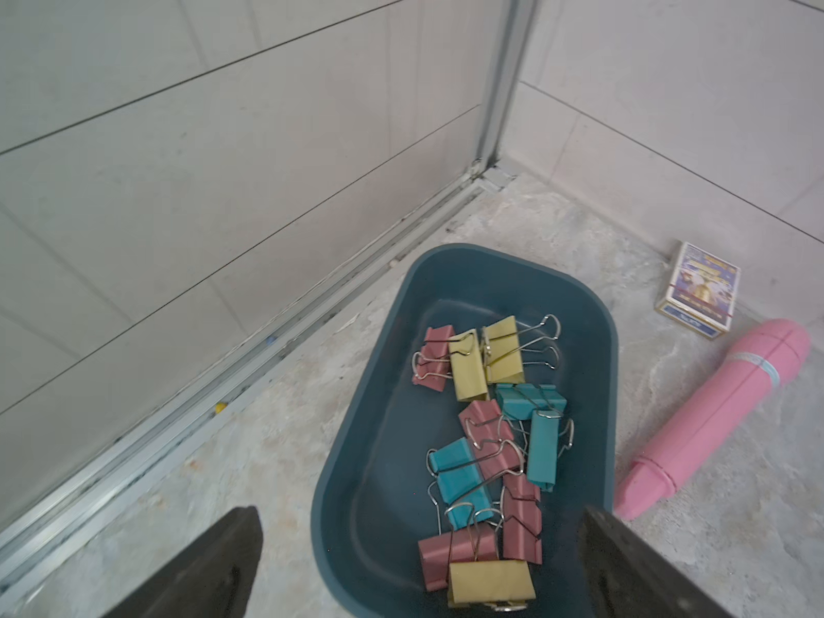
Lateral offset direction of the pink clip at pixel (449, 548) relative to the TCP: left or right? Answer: Right
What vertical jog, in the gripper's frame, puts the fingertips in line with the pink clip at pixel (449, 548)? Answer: 13.1 centimetres down
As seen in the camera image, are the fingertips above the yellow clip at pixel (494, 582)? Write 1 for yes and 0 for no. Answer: 1
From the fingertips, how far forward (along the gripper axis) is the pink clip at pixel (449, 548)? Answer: 6.8 centimetres
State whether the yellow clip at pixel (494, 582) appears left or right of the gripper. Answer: Right
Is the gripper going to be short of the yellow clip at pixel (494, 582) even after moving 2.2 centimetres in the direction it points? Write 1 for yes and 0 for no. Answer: 1
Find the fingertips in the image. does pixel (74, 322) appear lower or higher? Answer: Higher
